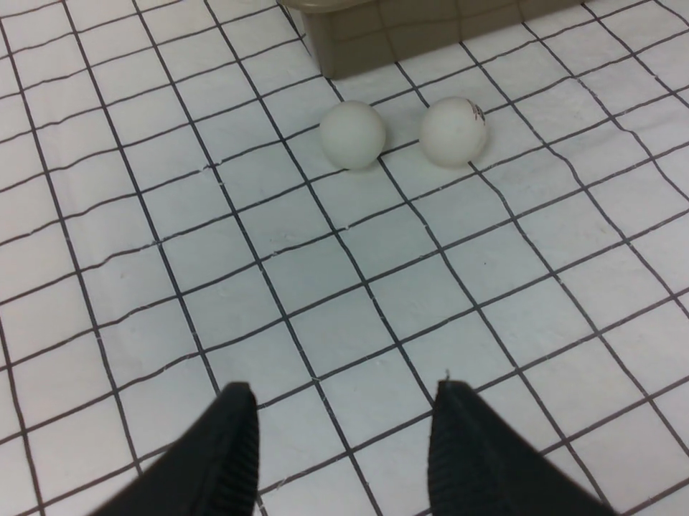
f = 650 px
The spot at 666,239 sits 37.4 cm from the camera.
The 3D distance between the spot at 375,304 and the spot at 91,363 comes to 15.5 cm.
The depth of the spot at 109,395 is 33.3 cm.
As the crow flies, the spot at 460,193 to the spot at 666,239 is 11.8 cm.
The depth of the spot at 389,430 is 32.1 cm.
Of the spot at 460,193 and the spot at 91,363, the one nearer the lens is the spot at 91,363.
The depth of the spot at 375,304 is 35.7 cm.
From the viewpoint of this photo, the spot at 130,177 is 40.7 cm away.
